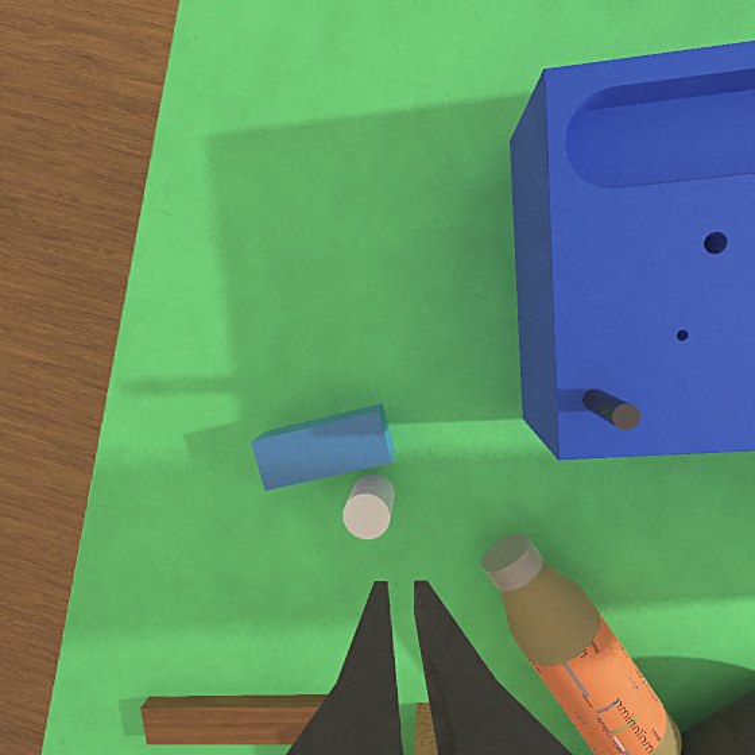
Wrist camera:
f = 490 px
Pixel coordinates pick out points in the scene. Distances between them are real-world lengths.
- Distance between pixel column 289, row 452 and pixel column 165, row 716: 21 cm
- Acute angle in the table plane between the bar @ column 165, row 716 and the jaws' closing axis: 6 degrees
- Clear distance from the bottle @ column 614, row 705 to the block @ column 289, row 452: 8 cm
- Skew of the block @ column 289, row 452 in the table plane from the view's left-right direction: 15 degrees
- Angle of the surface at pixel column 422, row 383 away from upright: 90 degrees
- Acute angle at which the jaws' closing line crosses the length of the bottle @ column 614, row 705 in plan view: 55 degrees
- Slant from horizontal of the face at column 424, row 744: 90 degrees
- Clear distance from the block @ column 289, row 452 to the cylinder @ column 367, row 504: 1 cm
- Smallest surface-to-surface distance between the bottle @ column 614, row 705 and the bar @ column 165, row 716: 11 cm
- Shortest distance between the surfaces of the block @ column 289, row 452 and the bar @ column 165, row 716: 15 cm
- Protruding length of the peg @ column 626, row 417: 3 cm
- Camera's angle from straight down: 10 degrees
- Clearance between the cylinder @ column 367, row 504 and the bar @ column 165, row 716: 12 cm
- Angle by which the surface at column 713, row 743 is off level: 87 degrees
